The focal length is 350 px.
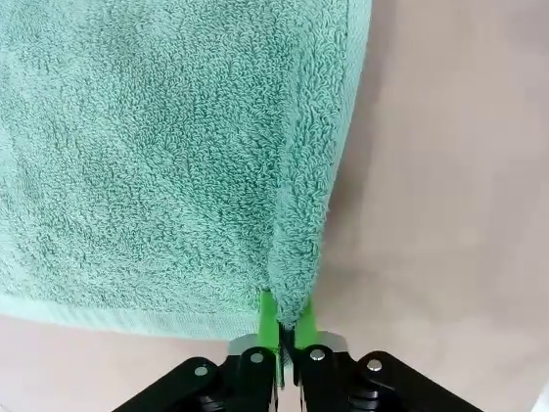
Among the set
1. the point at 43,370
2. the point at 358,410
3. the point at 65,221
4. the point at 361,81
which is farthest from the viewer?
the point at 43,370

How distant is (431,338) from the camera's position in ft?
0.51

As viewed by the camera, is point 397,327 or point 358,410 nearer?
point 358,410

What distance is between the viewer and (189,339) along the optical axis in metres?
0.17

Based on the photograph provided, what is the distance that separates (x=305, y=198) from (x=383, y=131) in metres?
0.04

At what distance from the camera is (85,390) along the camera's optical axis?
0.21m

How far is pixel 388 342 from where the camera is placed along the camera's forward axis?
0.16 meters

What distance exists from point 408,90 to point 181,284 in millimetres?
126

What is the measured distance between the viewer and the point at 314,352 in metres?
0.10

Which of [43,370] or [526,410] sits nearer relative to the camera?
[526,410]

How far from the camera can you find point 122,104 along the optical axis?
0.13m

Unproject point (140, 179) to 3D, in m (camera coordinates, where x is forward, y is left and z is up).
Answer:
(0.139, 0.055, 0.011)

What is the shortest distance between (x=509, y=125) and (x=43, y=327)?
0.28 metres

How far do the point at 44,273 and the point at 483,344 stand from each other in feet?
0.79

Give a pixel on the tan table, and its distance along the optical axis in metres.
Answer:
(465, 173), 0.124 metres

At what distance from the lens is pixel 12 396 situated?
0.25 metres

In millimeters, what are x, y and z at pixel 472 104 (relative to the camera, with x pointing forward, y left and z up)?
(114, -73, 39)

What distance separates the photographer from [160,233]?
14.8cm
